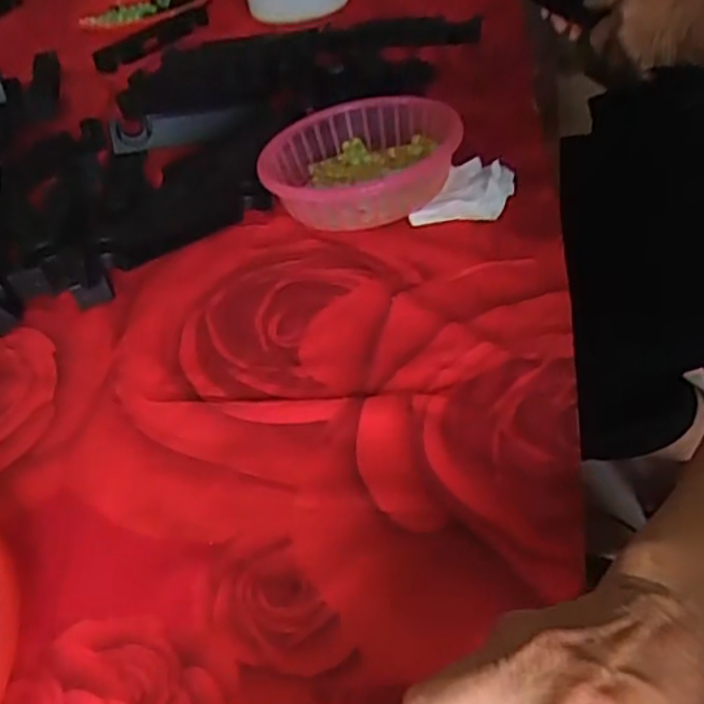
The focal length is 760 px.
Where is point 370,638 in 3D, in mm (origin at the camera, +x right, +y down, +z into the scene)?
(9, 135, 353)

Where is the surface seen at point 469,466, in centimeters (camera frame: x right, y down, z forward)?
(6.5, 6.4, 42.3)

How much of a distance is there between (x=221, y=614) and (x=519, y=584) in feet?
0.484

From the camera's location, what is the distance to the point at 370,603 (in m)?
0.367

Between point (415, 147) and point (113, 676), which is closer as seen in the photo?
point (113, 676)

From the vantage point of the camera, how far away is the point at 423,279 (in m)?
0.574

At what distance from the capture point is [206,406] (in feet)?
1.601

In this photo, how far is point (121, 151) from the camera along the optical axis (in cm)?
75.5

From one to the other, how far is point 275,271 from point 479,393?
21.9 centimetres

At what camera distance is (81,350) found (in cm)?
55.3

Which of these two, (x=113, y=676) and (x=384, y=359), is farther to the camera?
(x=384, y=359)

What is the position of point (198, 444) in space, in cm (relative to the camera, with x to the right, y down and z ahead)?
(-9.5, 5.7, 46.5)

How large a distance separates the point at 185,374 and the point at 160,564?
0.510ft

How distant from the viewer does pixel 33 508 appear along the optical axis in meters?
0.438

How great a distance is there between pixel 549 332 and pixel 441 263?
0.110 meters

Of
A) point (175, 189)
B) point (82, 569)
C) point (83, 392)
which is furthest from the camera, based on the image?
point (175, 189)

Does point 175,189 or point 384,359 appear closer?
point 384,359

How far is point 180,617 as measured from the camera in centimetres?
37.4

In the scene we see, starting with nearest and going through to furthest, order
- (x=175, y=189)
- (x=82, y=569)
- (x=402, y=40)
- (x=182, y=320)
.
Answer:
(x=82, y=569), (x=182, y=320), (x=175, y=189), (x=402, y=40)

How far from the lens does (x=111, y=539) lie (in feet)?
1.361

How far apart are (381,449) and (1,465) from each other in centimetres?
24.4

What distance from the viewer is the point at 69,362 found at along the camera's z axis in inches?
21.41

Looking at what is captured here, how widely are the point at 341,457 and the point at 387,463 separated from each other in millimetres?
29
